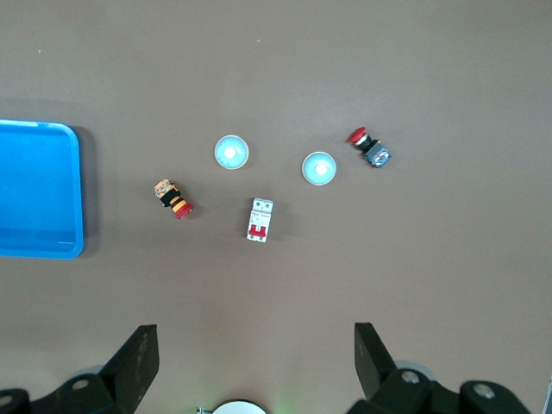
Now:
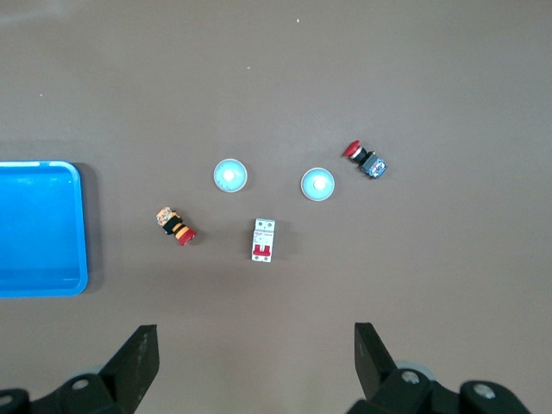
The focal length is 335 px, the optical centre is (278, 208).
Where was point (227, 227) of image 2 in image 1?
[224, 203]
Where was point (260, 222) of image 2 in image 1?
[258, 203]
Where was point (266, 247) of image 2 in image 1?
[263, 227]
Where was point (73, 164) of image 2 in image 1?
[72, 127]
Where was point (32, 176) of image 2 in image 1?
[29, 136]
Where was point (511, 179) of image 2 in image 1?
[513, 180]
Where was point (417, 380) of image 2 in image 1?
on the gripper
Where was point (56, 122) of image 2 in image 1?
[55, 81]
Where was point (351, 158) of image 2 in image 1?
[355, 144]
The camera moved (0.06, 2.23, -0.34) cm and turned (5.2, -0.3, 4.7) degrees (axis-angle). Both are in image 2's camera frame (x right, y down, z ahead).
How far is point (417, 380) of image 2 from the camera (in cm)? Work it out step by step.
Match in image 1: it moves with the camera, so can't triangulate
Estimated depth ≈ 10.1 cm
